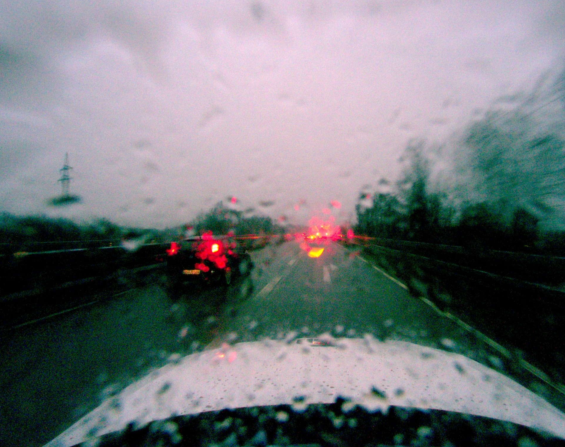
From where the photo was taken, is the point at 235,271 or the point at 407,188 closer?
the point at 235,271

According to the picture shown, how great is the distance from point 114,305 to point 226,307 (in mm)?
2270

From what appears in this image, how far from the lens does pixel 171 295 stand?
676cm

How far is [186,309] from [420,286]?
18.8 ft

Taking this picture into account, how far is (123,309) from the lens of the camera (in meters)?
6.30

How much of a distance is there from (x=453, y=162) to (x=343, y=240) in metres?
25.7

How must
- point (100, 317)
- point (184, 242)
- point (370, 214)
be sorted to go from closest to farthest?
point (100, 317) → point (184, 242) → point (370, 214)

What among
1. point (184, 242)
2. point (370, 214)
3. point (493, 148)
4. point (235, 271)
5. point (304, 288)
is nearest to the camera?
point (184, 242)

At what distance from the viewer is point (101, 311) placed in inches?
237

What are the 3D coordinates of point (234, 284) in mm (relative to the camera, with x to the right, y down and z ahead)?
(-1310, 1701, 8204)

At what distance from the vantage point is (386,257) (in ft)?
47.8

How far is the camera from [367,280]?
818 cm

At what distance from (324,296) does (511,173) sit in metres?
9.52

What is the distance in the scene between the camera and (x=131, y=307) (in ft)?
21.1

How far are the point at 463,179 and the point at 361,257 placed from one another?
7404mm

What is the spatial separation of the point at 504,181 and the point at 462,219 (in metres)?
5.43

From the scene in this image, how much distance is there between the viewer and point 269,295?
22.7ft

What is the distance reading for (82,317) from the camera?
564 centimetres

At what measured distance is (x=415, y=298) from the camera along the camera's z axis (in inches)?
240

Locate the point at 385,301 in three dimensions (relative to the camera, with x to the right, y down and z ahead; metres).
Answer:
(2.26, 1.67, 5.98)

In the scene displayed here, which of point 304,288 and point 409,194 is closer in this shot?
point 304,288

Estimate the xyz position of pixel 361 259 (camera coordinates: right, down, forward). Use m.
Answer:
(4.33, 1.93, 15.09)

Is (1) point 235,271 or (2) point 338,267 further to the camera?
(2) point 338,267
